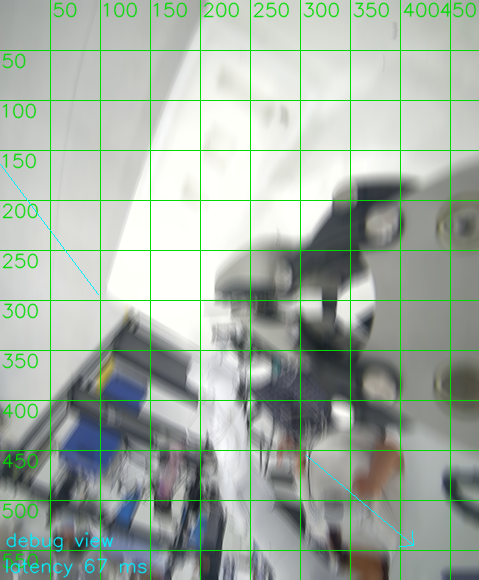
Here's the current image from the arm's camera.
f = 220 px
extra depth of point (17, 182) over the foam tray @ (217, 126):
34.0 inches.
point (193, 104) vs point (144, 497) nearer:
Point (193, 104).
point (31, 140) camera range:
41.5 inches.
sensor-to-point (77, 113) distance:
36.9 inches.
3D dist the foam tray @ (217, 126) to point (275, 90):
4.0 inches.
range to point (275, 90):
12.2 inches.
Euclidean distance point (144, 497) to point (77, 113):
159.9 inches.
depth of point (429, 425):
1.9 inches.
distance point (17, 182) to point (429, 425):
75.3 inches.
